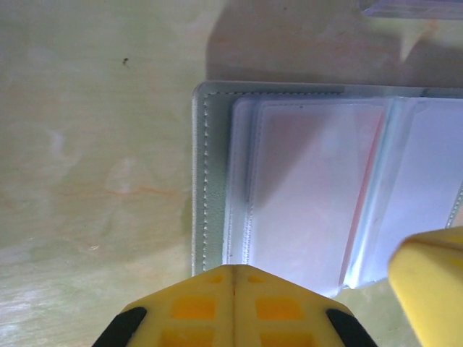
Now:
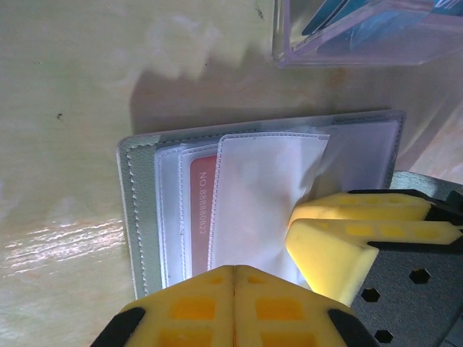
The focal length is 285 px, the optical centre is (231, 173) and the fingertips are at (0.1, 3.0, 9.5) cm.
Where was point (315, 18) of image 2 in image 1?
out of view
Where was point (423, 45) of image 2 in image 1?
out of view
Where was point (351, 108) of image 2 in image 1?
[440, 74]
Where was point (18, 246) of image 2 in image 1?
[76, 210]
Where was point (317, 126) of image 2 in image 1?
[404, 97]
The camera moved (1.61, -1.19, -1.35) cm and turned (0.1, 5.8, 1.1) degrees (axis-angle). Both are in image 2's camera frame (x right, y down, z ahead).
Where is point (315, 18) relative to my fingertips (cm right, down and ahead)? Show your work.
In image 1: out of view, so can't triangulate
Estimated depth ~ 10.1 cm
Right of the camera = (x - centre x) * depth / focal length = (315 - 231) * 10.1 / 285 = 3.0 cm
Down from the camera = (y - centre y) * depth / focal length = (18 - 173) * 10.1 / 285 = -5.5 cm
From the fingertips = (right, down, depth) - fingertips = (3.0, -5.5, 10.1) - (0.1, 3.0, 9.5) = (2.9, -8.5, 0.6) cm
Between the fingers? no
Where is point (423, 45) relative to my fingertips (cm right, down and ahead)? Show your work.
In image 1: out of view, so can't triangulate
Estimated depth ~ 13.8 cm
Right of the camera = (x - centre x) * depth / focal length = (423 - 231) * 13.8 / 285 = 9.3 cm
Down from the camera = (y - centre y) * depth / focal length = (45 - 173) * 13.8 / 285 = -6.2 cm
From the fingertips = (right, down, depth) - fingertips = (9.3, -6.2, 13.8) - (0.1, 3.0, 9.5) = (9.2, -9.2, 4.3) cm
Between the fingers? no
